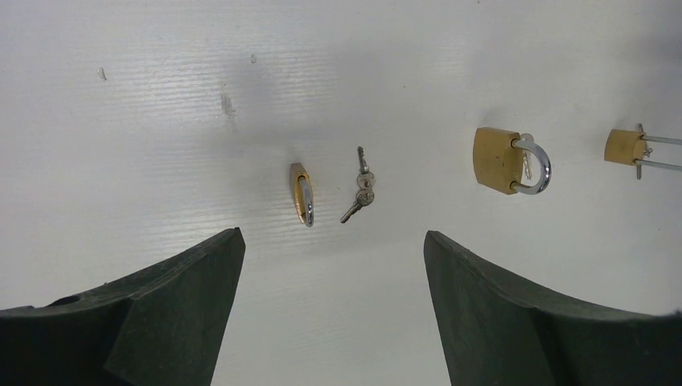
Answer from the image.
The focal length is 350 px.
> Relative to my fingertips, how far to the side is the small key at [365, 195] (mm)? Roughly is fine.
19 right
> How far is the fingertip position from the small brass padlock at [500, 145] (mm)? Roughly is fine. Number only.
174
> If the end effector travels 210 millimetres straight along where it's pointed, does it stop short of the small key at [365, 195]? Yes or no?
No
